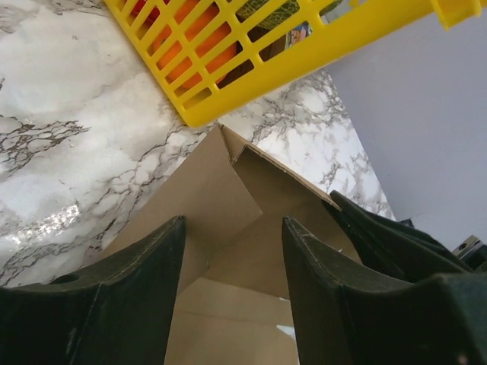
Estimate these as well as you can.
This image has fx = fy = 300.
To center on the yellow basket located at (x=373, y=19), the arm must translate right.
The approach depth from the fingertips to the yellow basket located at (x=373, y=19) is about 3.6 in.
